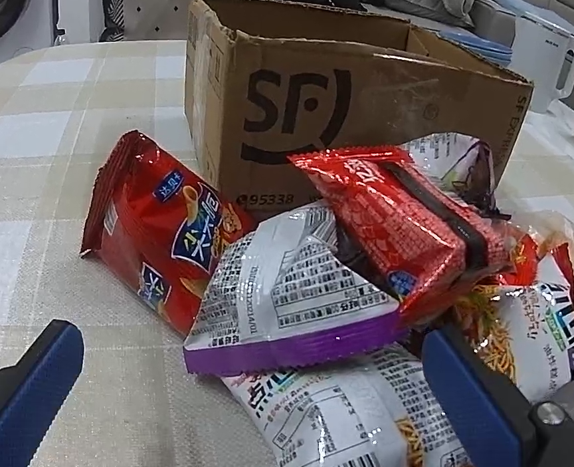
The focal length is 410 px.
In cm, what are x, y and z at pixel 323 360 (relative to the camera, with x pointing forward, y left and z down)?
(15.8, -1.5, 5.1)

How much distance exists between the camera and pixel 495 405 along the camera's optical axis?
77 millimetres

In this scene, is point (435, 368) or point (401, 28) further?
point (401, 28)

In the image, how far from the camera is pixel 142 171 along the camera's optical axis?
0.661 feet

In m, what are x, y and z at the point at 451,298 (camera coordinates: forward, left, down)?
(0.168, -0.073, 0.029)

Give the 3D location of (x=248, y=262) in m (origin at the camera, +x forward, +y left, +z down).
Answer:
(0.189, 0.018, 0.013)

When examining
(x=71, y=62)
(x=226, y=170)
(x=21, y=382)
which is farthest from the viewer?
(x=71, y=62)

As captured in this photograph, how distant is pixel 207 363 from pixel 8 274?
0.159 m

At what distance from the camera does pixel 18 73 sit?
480 mm

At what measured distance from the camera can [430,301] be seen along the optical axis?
15.6 cm

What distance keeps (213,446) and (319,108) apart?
205 mm

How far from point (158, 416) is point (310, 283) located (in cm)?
10.9

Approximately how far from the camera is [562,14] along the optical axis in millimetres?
2667

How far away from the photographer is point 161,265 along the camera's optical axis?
0.682ft

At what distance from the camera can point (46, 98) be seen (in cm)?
42.6

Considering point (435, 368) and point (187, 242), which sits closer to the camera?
point (435, 368)

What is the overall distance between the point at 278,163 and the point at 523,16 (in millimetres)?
1192

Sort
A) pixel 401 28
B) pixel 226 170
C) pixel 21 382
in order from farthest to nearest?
pixel 401 28
pixel 226 170
pixel 21 382

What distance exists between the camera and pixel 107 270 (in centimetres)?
25.4

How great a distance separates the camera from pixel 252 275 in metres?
0.181

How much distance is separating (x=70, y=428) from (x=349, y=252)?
166 mm

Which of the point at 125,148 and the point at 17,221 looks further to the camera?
the point at 17,221

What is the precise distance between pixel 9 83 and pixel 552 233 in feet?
2.217
